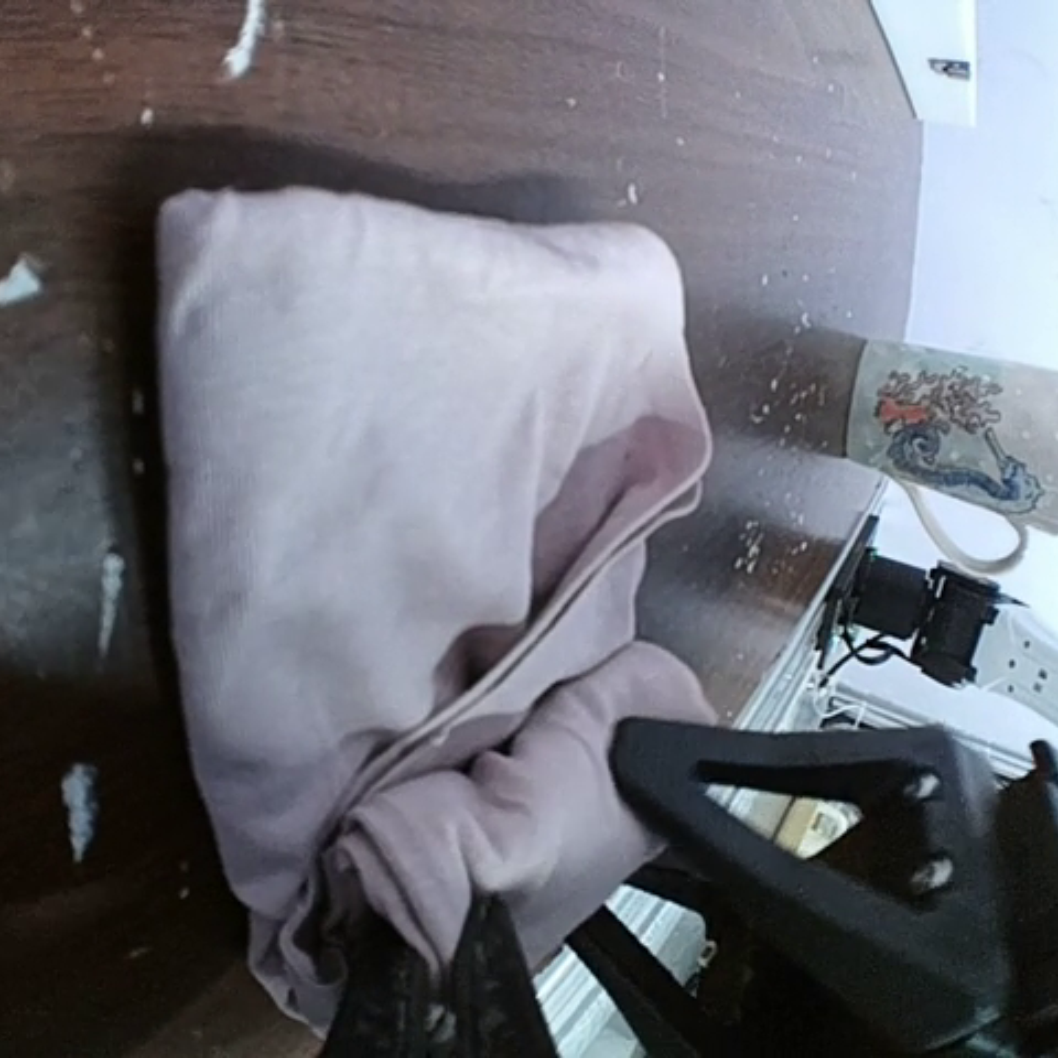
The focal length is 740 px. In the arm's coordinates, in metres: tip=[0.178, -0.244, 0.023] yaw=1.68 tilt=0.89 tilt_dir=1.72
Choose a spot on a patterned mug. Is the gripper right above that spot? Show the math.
Patterned mug: pixel (984, 430)
Going straight down, the gripper lands at: (344, 866)
Error right in the picture: about 0.372 m
Error up in the picture: about 0.016 m
Picture right, in the arm's axes = (cos(yaw), sin(yaw)) = (cos(1.68), sin(1.68)) = (-0.109, 0.994)
Picture up, in the arm's axes = (-sin(yaw), cos(yaw)) = (-0.994, -0.109)
Move = error right * picture right + error up * picture up = 0.372 * (-0.109, 0.994) + 0.016 * (-0.994, -0.109) = (-0.056, 0.368) m
New position = tip + move = (0.178, -0.244) + (-0.056, 0.368) = (0.122, 0.124) m
Distance to move = sqrt((-0.056)^2 + 0.368^2) = 0.372 m
Lined up (within 0.02 m)? 0.372 >= 0.02, so no
